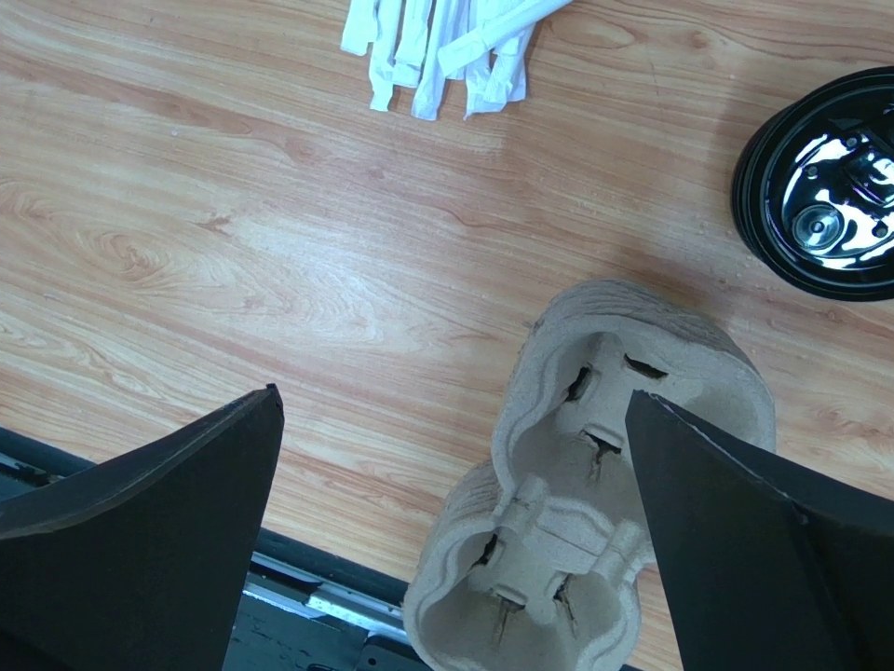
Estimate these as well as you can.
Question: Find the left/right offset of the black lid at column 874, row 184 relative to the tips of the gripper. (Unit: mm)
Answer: I'd say 171 millimeters to the right.

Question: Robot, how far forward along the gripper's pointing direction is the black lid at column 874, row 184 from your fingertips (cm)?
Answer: Around 11.8 centimeters forward.

